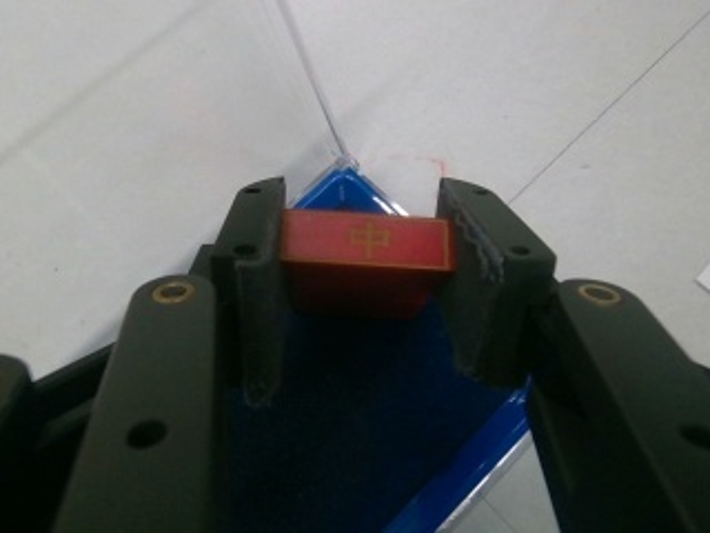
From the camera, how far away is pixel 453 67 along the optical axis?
0.17 meters

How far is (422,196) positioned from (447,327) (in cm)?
5.9

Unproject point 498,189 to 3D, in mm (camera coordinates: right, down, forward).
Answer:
(44, -24, 153)

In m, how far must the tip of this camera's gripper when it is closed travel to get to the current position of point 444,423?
0.05

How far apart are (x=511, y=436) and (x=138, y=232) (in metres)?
0.12

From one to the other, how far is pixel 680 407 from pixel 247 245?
2.58 inches

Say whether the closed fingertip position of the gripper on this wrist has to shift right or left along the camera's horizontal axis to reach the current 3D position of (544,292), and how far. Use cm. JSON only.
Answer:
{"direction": "right", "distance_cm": 3.3}

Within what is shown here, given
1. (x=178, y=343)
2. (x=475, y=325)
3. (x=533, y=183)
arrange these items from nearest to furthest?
(x=178, y=343) < (x=475, y=325) < (x=533, y=183)

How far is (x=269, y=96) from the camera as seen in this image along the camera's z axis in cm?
16.6

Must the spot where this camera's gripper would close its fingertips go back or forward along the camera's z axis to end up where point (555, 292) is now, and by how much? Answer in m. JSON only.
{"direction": "back", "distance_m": 0.026}

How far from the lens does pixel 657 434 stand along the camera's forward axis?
2.15 inches

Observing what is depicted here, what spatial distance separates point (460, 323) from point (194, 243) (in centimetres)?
9.0

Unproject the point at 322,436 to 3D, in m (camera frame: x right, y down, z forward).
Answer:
(-0.008, 0.041, 0.117)

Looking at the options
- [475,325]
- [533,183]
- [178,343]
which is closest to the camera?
[178,343]

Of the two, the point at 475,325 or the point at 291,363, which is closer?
the point at 475,325

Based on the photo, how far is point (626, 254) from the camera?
145 millimetres

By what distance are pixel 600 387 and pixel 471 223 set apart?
0.134ft

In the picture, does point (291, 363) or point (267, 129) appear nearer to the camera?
point (291, 363)

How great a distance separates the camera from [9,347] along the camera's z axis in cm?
13.9

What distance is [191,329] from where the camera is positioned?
6.7 centimetres

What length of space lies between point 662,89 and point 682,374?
135mm

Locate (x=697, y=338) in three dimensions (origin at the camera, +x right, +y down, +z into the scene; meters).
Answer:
(0.094, 0.020, 0.137)

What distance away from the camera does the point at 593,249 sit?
14.6 centimetres

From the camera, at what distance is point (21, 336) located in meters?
0.14

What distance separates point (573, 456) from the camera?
0.07 meters

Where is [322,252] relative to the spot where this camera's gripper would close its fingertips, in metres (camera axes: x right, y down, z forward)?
(-0.005, 0.002, -0.010)

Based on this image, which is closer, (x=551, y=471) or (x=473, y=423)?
(x=551, y=471)
